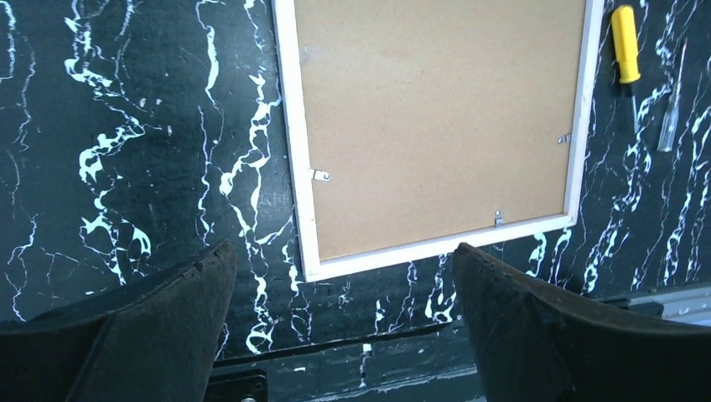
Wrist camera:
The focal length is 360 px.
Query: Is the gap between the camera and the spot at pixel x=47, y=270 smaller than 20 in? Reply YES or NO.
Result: YES
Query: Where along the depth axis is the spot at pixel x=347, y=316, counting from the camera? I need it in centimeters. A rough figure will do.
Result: It's roughly 40 cm from the lens.
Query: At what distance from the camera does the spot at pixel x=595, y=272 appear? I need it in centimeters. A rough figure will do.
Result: The camera is 50 cm from the spot at pixel x=595, y=272.
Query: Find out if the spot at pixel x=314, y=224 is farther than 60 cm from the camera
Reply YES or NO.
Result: NO
